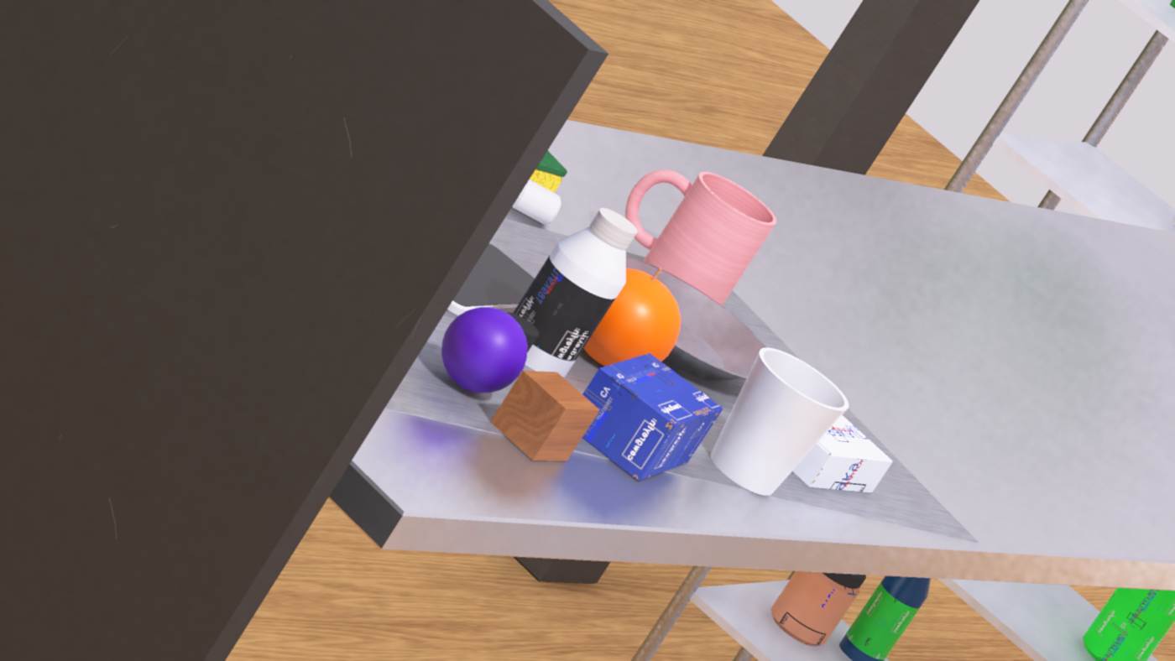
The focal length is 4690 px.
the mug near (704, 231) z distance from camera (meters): 3.5
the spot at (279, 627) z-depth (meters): 4.9
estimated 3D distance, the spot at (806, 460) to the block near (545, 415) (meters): 0.3
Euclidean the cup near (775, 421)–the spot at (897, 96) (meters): 2.1
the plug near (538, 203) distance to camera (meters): 3.5
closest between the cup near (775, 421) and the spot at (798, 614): cup near (775, 421)
